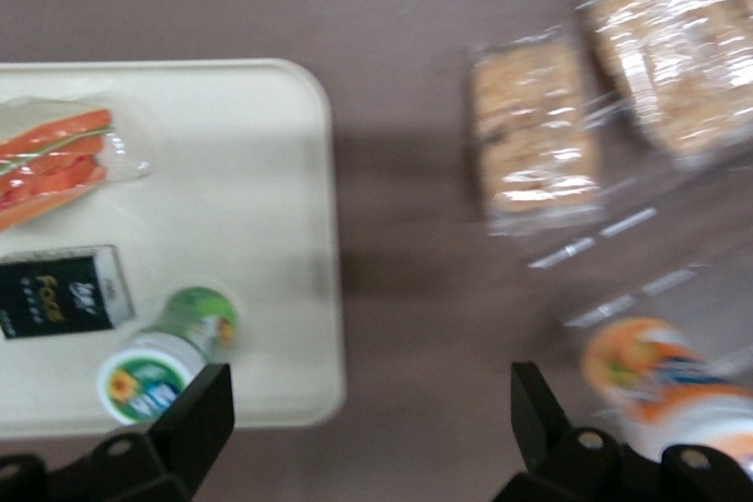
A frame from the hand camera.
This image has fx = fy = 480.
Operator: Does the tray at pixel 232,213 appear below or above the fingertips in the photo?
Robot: The tray at pixel 232,213 appears above the fingertips in the photo.
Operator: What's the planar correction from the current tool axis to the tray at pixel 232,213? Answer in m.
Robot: Move the gripper 0.110 metres to the left and 0.023 metres up.
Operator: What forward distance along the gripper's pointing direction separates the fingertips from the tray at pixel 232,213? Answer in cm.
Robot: 17.8 centimetres ahead.
